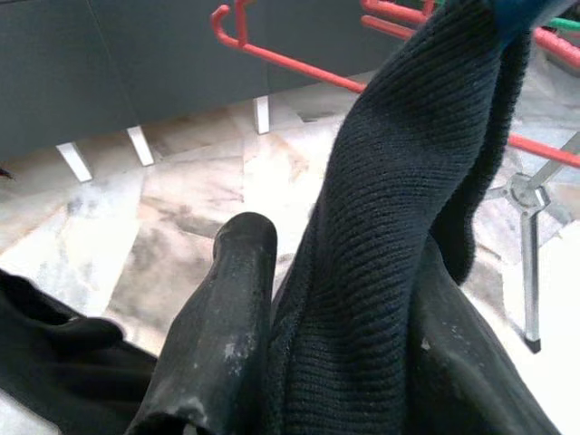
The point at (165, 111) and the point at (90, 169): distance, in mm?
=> About 340 mm.
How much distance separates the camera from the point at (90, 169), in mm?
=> About 1054 mm.
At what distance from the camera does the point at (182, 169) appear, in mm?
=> About 1089 mm.
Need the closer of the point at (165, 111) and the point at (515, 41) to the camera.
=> The point at (515, 41).
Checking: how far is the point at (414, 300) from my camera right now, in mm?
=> About 61 mm.
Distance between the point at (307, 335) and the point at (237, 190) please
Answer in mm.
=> About 986 mm.
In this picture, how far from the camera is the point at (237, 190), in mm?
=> About 1034 mm.
